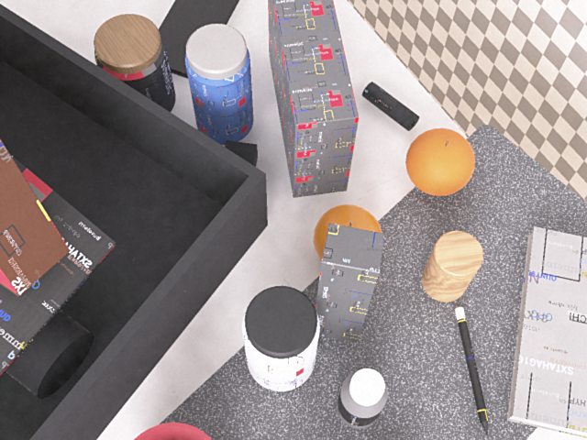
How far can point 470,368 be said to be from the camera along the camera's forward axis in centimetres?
79.6

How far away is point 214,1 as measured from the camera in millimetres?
985

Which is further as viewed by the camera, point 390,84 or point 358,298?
point 390,84

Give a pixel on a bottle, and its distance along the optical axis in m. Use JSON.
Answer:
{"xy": [361, 398], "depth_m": 0.697}

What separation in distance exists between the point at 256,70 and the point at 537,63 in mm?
457

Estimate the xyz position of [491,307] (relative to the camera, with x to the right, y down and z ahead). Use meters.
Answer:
(0.206, 0.091, 0.831)

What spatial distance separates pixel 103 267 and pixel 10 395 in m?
0.156

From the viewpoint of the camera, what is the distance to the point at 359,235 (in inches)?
25.35

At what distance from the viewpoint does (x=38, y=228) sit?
0.624m

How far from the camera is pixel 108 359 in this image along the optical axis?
68.2 cm

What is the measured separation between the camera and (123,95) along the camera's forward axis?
2.612 feet

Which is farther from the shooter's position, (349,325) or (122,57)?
(122,57)

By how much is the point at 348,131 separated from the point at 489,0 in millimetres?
538

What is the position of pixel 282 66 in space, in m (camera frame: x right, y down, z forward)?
(-0.012, -0.155, 0.803)

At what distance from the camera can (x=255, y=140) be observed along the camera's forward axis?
2.994 feet

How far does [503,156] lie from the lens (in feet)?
2.976

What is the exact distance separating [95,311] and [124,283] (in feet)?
0.132

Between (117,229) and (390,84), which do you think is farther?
(390,84)
